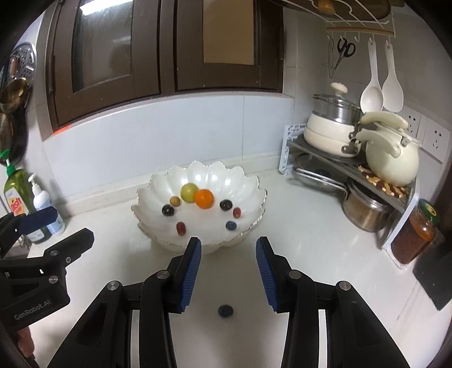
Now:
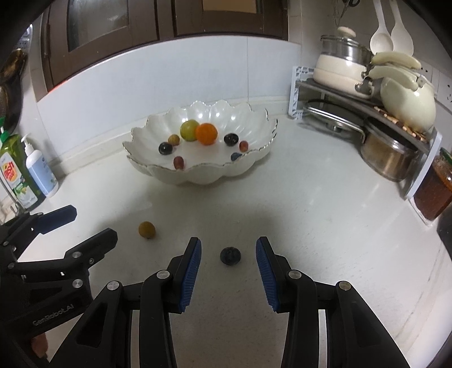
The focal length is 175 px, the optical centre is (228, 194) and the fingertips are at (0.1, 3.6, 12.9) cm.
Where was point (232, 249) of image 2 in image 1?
[226, 307]
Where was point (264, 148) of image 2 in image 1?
[255, 224]
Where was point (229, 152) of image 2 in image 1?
[224, 217]
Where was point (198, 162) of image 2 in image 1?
[197, 227]
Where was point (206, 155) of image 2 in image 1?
[204, 220]
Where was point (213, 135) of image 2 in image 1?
[211, 202]
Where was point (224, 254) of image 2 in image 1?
[221, 311]
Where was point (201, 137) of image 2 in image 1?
[200, 203]
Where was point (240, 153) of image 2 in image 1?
[234, 222]
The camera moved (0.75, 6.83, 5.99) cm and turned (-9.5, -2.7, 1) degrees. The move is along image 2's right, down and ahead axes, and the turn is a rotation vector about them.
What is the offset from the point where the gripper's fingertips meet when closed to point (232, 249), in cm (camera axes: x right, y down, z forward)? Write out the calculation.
Same point in image 1: (226, 307)
Lens distortion: too large to triangulate
Depth by eye ≈ 18.6 cm
Right of the camera ≈ 0.4 cm
Down from the camera ≈ 6.1 cm
From the fingertips = (right, down, depth) − fingertips = (0.4, 6.1, 18.6) − (0.1, 3.6, 12.9) = (0.3, 2.5, 5.7) cm
If I closed now, would that point be between the fingertips? no
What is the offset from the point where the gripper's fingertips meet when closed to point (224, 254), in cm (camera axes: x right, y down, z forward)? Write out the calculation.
Same point in image 1: (221, 311)
Lens distortion: too large to triangulate
Depth by eye ≈ 18.3 cm
Right of the camera ≈ -0.4 cm
Down from the camera ≈ 6.6 cm
From the fingertips = (right, down, depth) − fingertips = (-0.4, 6.6, 18.3) − (0.1, 3.6, 12.9) = (-0.5, 3.0, 5.4) cm
If I closed now, would that point be between the fingertips? no
